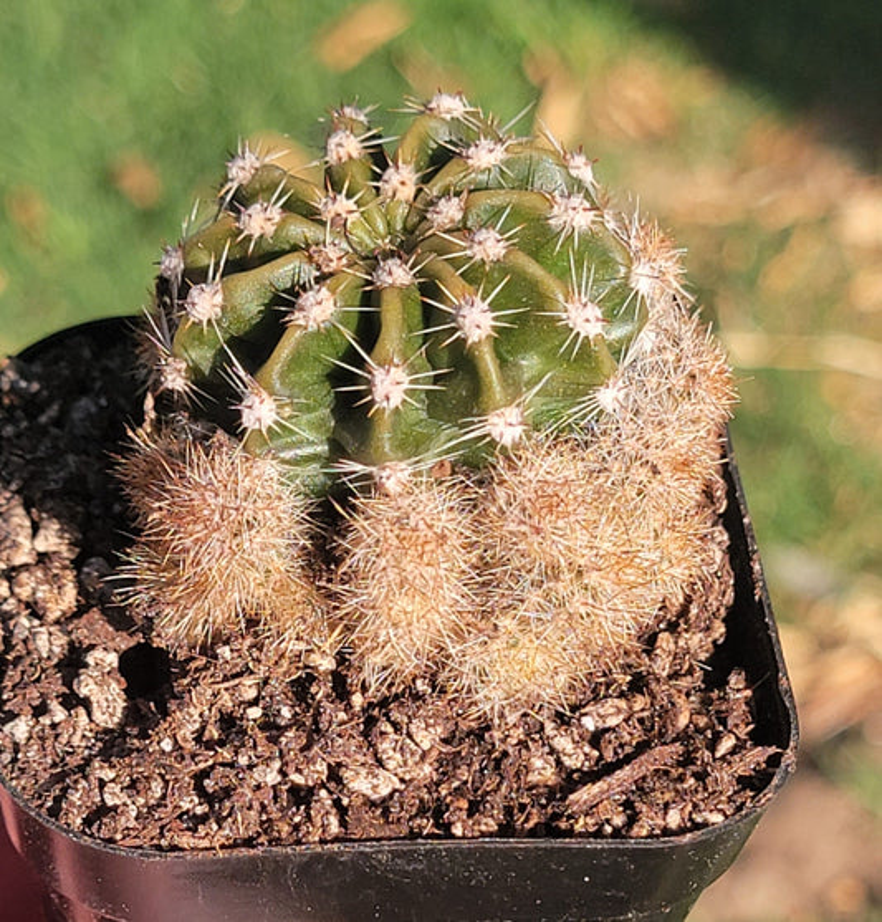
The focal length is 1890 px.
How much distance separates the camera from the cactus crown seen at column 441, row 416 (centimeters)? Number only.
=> 16
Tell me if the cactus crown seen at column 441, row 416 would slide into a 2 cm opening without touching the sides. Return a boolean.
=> false
